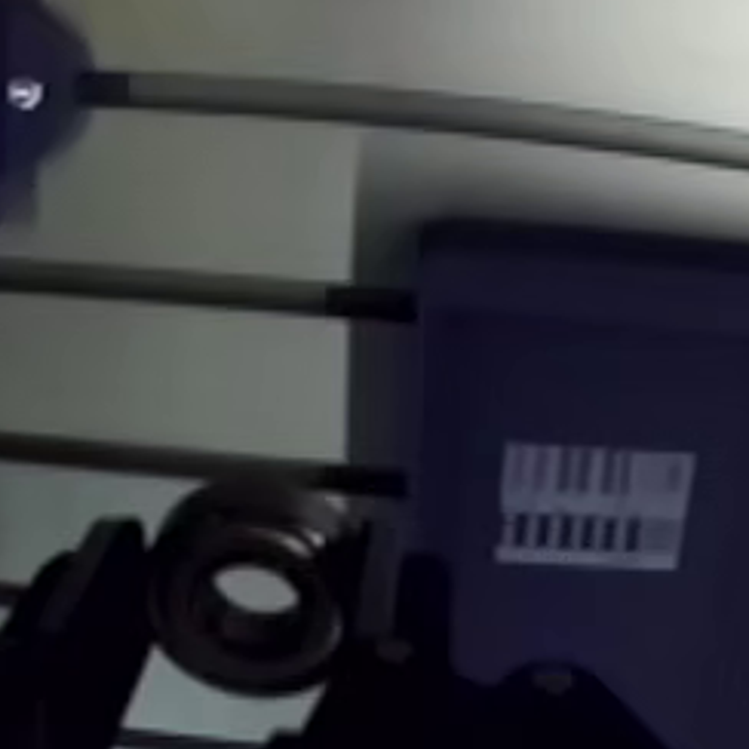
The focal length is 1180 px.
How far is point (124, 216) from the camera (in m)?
0.283
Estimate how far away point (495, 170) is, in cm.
28.0
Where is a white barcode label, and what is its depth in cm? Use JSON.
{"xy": [590, 495], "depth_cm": 31.1}
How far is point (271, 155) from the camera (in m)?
0.277
